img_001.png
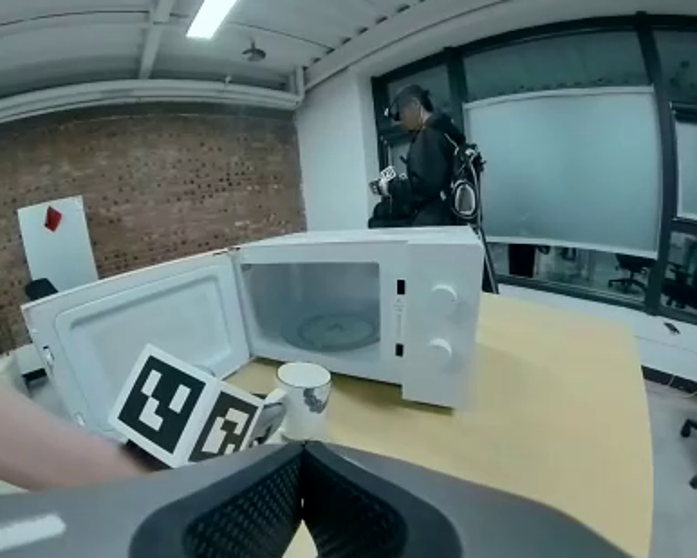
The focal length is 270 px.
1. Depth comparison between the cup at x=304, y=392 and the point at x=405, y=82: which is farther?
point at x=405, y=82
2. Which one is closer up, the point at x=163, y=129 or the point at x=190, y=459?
point at x=190, y=459
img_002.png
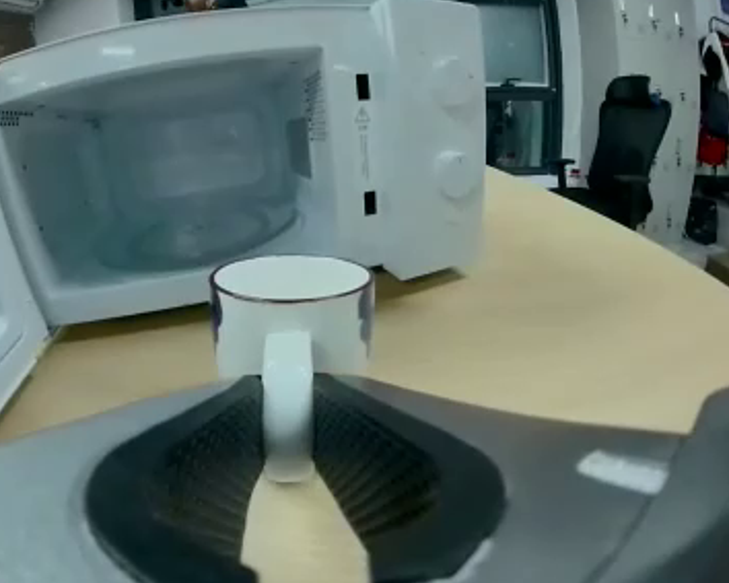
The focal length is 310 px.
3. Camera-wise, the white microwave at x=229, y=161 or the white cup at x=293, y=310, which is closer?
white cup
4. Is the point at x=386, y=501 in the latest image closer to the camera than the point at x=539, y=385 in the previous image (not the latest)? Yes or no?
Yes.
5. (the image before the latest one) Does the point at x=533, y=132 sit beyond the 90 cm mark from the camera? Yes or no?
Yes.
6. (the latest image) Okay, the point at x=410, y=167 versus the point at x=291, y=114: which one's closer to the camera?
point at x=410, y=167
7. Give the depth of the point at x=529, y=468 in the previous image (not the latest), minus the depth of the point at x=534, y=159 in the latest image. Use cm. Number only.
-231.6
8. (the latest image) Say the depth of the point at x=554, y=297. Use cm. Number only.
29.8
